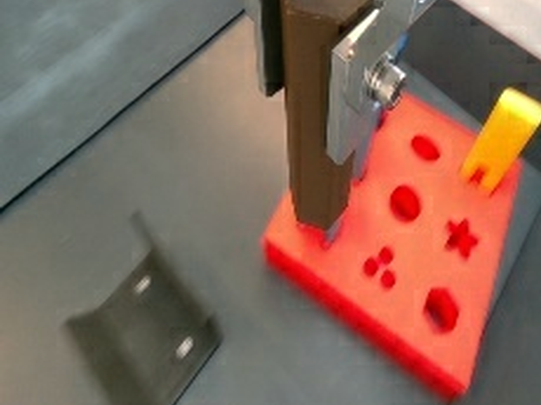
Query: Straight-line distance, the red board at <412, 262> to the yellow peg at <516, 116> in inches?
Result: About 5.9 inches
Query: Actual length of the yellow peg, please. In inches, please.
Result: About 3.8 inches
